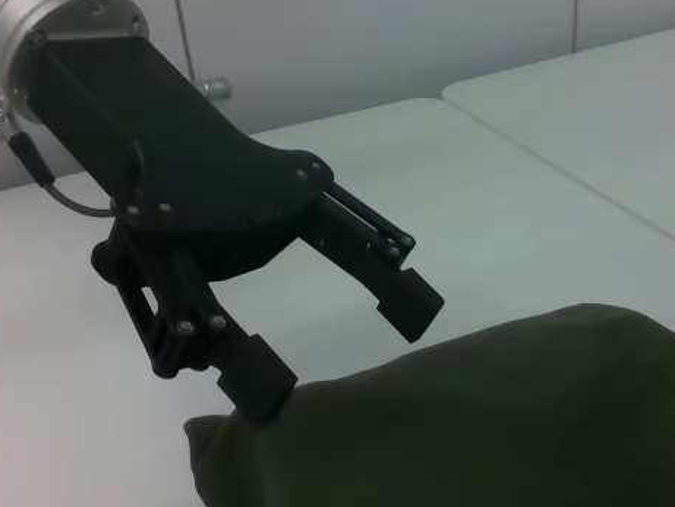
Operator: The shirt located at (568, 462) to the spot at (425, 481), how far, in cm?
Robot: roughly 6.2 cm
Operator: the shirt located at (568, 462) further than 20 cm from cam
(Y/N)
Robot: Y
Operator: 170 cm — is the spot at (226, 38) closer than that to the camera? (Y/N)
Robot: Y
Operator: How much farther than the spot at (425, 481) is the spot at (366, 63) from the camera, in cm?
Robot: The spot at (366, 63) is 47.8 cm farther back.
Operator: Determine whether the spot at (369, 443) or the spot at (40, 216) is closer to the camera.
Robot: The closer one is the spot at (369, 443).
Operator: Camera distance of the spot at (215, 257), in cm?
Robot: That's 30.7 cm.
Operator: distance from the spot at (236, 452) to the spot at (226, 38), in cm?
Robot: Looks like 50.4 cm.
